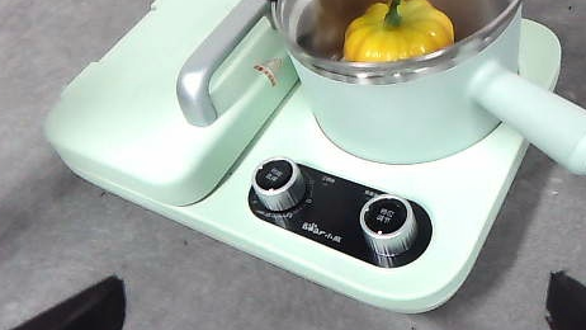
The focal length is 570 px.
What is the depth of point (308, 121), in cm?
43.8
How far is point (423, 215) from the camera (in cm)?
35.7
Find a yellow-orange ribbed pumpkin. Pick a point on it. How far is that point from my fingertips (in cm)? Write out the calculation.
Where the fingertips would meet: pixel (339, 294), depth ≈ 12.3 cm
Yellow-orange ribbed pumpkin: pixel (397, 31), depth ≈ 39.8 cm
Ahead = object depth − fingertip depth = 39.8 − 12.3 = 27.5 cm
Right of the fingertips ≈ 4.3 cm
Down from the fingertips ≈ -11.7 cm
Distance = √(ahead² + right² + down²) = √(27.5² + 4.3² + (-11.7)²) = 30.2 cm
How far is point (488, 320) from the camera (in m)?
0.364
